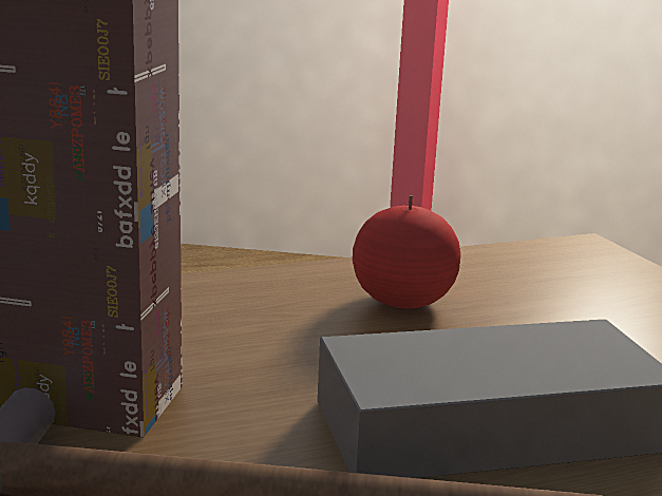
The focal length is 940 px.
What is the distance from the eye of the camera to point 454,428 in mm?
479

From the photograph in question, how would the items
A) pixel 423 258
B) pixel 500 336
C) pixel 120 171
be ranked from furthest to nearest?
pixel 423 258 → pixel 500 336 → pixel 120 171

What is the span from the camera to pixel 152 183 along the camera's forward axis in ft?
1.578

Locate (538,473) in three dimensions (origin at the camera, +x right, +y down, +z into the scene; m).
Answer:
(0.109, 0.118, 0.494)

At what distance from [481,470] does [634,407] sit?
89 millimetres

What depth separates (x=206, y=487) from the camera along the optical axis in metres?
0.434

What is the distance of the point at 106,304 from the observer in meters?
0.487

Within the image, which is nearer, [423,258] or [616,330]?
[616,330]

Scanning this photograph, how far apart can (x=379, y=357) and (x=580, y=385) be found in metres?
0.108

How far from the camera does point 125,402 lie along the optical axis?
1.653 ft

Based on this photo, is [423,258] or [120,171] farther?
[423,258]

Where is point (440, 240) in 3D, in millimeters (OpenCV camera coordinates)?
(77, -6, 661)

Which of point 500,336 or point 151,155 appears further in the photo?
point 500,336

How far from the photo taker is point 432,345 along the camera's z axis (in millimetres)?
535

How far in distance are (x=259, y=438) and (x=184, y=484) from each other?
8.4 centimetres

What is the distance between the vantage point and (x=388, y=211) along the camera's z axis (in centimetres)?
67.9

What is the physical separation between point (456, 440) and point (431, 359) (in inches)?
2.10

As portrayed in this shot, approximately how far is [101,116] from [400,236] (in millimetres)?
264

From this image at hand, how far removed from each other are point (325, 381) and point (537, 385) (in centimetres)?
11.8

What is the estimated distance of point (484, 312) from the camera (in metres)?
0.693

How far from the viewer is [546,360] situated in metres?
0.524

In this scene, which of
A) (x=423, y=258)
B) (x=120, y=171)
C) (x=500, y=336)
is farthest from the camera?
(x=423, y=258)

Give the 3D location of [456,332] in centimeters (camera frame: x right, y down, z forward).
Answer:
(7.4, 5.0, 55.3)
